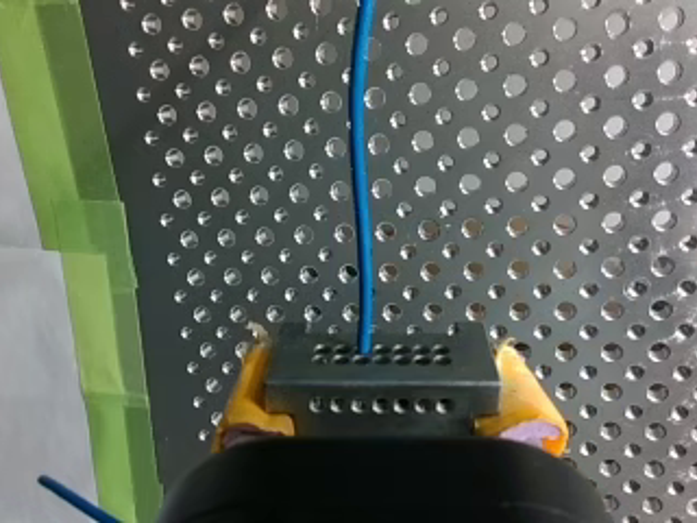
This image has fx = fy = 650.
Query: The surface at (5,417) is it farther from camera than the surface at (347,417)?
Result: yes
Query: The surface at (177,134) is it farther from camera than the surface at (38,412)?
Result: no
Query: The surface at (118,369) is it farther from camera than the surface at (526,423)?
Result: yes
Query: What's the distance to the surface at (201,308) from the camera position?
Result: 34.0 centimeters
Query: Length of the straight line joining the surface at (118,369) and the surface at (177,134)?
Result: 13.5 centimeters
